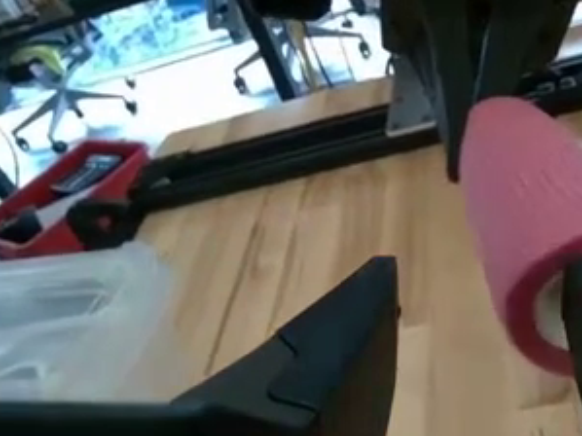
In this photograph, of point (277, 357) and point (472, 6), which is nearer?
point (277, 357)

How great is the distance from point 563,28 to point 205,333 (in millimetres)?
398

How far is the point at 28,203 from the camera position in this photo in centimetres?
262.0

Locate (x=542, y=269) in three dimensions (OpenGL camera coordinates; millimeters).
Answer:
(43, -9, -104)

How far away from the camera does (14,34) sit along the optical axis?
2188 mm

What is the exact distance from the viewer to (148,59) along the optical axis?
3.69m

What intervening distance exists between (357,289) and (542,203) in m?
0.05

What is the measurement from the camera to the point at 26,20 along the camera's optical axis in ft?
7.42

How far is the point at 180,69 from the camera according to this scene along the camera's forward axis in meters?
3.75

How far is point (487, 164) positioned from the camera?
142 mm

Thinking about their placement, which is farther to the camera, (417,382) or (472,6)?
(417,382)

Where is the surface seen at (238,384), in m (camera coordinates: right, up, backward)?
(-0.005, -0.017, -0.067)

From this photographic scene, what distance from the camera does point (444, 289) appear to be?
463mm

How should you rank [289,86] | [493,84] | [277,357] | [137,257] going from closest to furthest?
[277,357] → [493,84] → [137,257] → [289,86]

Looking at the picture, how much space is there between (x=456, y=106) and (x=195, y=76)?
136.27 inches

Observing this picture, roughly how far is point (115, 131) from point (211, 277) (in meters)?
2.91

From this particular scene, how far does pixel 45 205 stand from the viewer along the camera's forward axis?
8.323 feet

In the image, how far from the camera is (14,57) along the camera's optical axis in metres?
3.41

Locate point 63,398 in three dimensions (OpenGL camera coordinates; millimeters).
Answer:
(-94, -76, -292)

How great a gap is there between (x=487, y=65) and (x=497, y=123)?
0.194ft

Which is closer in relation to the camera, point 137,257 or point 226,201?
point 137,257

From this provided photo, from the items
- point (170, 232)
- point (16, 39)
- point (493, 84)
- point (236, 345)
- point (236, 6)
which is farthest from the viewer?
point (236, 6)

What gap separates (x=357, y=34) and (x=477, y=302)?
2814 millimetres
